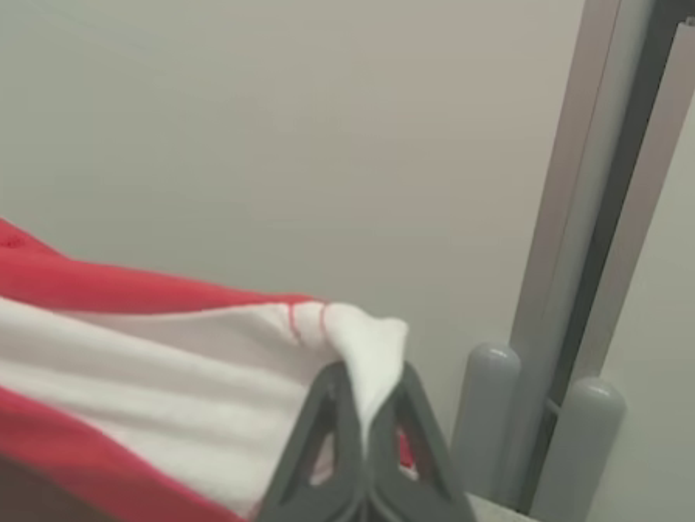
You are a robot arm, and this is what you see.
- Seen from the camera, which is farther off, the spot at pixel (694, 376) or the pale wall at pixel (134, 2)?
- the pale wall at pixel (134, 2)
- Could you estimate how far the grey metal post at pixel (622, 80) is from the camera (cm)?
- 45.2 centimeters
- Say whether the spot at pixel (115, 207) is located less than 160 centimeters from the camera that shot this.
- yes
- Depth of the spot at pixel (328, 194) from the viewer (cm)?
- 57.1 centimeters
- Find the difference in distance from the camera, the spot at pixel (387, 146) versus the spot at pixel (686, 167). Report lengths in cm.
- 8.8 centimeters
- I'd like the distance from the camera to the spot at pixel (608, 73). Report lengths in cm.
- 45.1 centimeters
